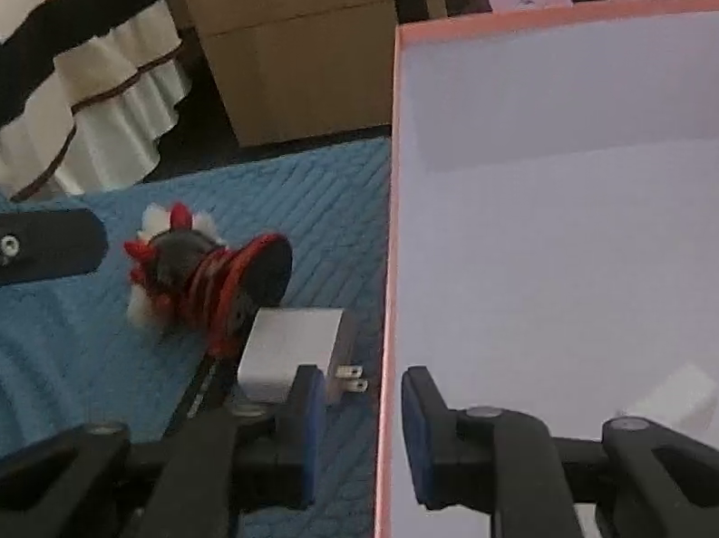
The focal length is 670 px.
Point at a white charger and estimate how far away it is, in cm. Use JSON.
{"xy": [288, 338], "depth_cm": 35.1}
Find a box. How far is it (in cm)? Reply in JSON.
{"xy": [610, 178], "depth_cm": 42.1}
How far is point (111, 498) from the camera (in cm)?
7.5
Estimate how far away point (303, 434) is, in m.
0.094
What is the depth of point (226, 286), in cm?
37.0
